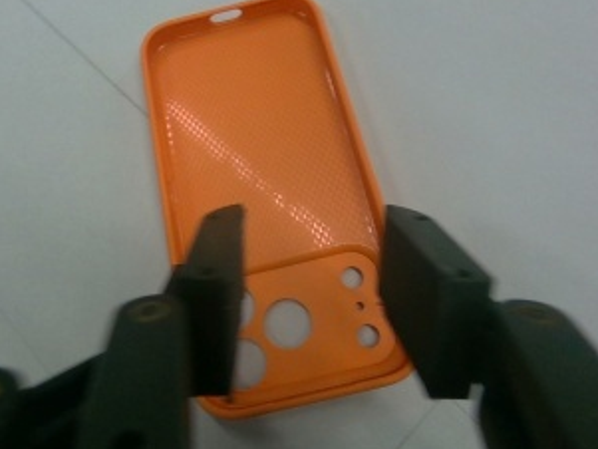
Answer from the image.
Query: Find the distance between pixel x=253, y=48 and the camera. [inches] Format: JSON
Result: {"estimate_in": 7.0}
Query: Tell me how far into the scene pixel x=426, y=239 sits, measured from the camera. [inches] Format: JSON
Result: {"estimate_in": 3.3}
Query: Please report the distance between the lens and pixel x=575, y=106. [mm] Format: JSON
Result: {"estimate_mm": 170}
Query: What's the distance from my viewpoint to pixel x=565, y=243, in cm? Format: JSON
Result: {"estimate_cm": 15.6}
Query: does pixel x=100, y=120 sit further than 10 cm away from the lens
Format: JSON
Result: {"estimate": true}
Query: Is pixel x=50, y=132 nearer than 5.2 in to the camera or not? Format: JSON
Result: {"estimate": false}
